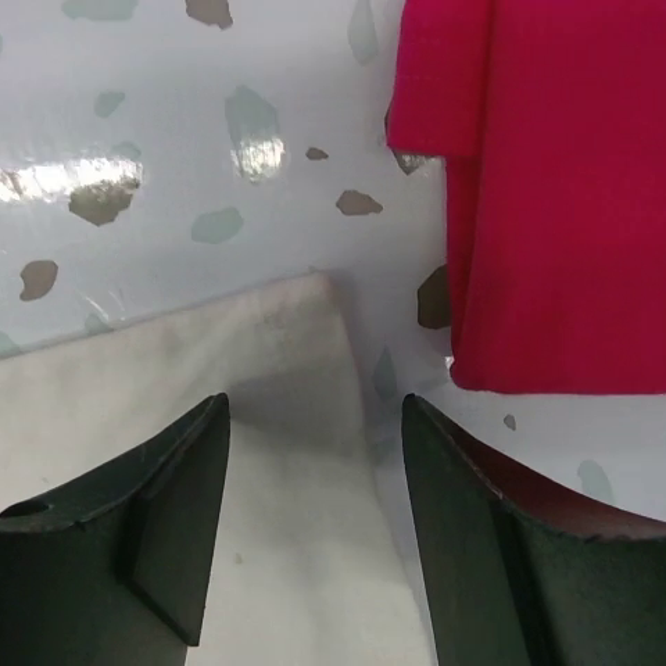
**How far apart are the fingertips and the magenta-red t-shirt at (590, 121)?**
Approx. 9 centimeters

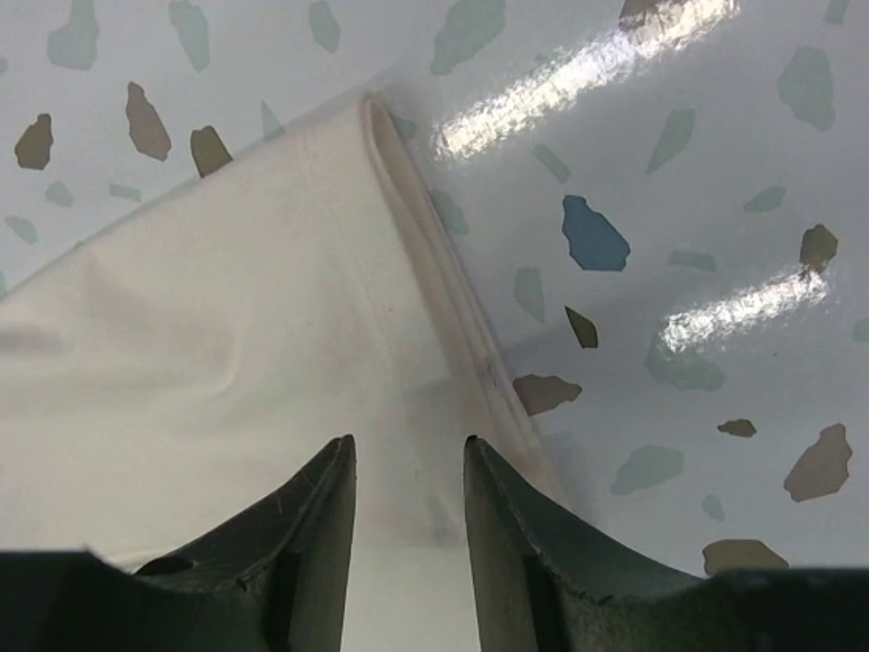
**How far apart are the fingertips and the cream cloth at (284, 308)?**
Approx. 6 centimeters

